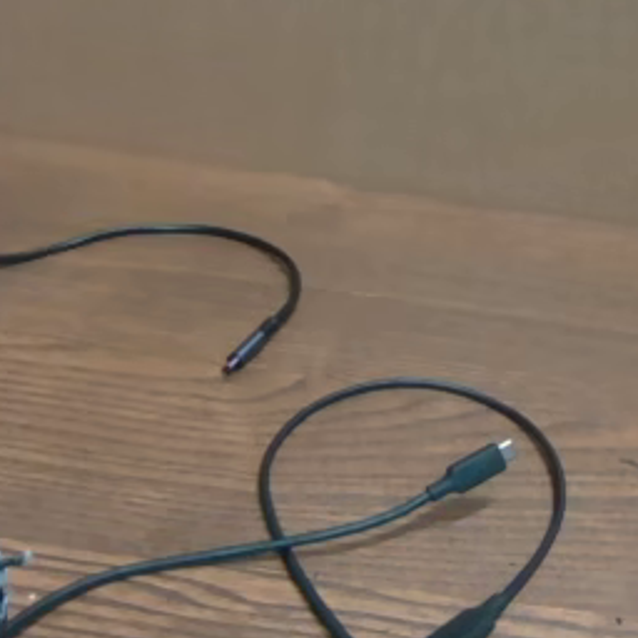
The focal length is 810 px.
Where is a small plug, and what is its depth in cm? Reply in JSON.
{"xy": [487, 462], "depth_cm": 34.3}
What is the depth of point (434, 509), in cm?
34.0
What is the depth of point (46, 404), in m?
0.362
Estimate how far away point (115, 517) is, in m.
0.313
